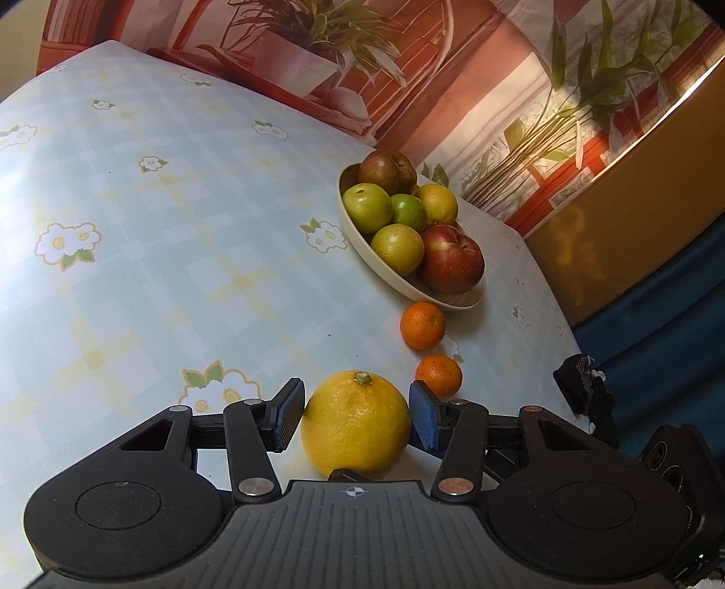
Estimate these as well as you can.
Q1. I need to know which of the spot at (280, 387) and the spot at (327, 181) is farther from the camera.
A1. the spot at (327, 181)

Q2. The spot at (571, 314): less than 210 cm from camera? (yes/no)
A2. yes

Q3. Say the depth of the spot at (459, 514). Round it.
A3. approx. 5 cm

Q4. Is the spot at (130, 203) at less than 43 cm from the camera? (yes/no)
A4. yes

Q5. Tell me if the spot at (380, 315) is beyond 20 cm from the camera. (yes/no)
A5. yes

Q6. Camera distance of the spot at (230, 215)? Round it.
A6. approx. 24 cm

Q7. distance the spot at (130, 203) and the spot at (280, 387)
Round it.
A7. approx. 16 cm

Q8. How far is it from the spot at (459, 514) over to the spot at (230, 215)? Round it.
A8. approx. 24 cm

